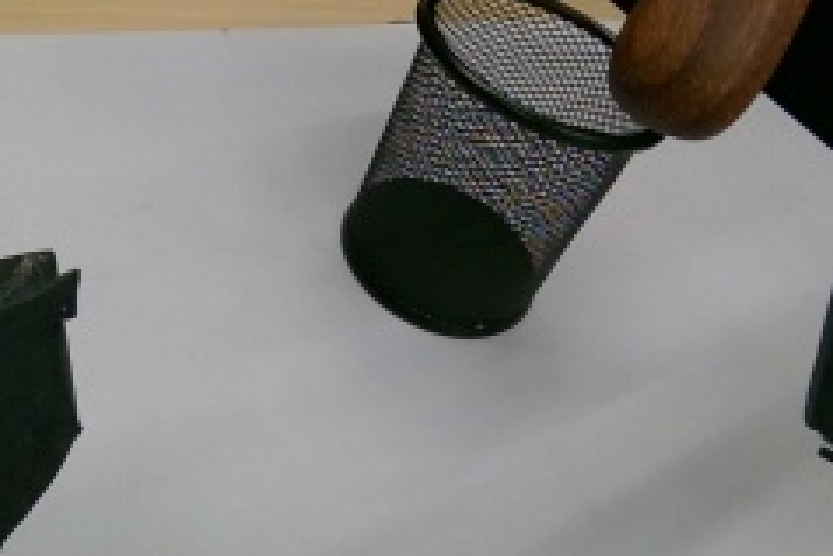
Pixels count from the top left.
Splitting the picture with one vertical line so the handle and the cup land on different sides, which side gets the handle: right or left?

right

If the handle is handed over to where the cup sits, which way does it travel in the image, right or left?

left

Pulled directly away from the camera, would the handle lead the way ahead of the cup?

no

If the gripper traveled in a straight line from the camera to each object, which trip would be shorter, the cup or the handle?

the handle

